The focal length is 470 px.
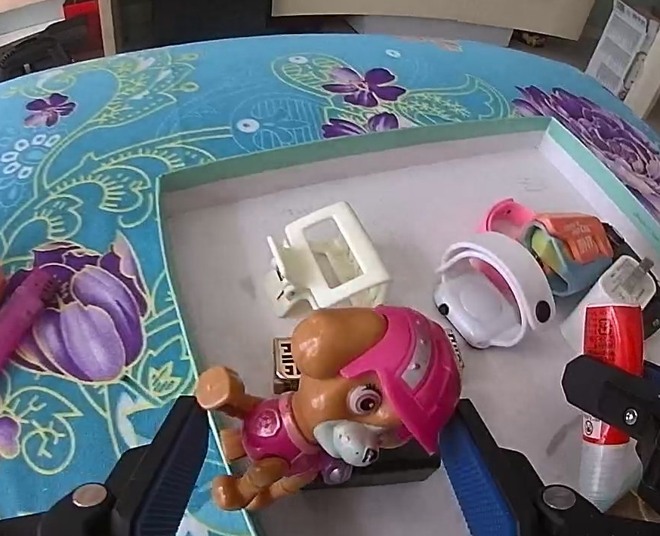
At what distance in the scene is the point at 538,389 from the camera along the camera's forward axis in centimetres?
20.3

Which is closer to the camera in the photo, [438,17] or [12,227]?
[12,227]

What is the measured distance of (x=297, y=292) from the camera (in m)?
0.20

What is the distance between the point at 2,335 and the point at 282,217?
162mm

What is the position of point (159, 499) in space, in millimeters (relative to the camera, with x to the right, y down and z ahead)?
(-31, 43, 74)

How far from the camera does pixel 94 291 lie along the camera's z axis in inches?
8.43

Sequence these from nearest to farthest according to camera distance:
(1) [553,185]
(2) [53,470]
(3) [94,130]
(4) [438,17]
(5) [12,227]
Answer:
1. (2) [53,470]
2. (5) [12,227]
3. (3) [94,130]
4. (1) [553,185]
5. (4) [438,17]

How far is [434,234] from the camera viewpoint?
26.1cm

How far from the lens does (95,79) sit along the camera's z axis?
317 millimetres

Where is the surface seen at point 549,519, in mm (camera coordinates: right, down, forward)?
(38, 43, 65)

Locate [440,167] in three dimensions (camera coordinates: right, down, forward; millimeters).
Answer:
(74, -67, 300)

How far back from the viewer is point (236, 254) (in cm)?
23.5

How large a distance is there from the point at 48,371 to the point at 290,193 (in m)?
0.16

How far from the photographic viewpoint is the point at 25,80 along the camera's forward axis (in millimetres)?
316

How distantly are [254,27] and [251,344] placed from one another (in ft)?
4.00

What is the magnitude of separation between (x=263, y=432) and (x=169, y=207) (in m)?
0.16

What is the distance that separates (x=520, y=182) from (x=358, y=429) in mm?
263

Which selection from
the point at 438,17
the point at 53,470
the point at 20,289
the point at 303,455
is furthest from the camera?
the point at 438,17

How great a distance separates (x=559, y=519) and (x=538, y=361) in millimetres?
164

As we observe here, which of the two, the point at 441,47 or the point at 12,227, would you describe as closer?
the point at 12,227

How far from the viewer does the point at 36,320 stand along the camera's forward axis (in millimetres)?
197

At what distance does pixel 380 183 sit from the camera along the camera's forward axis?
28.2cm

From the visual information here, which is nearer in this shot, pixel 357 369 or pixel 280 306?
pixel 357 369
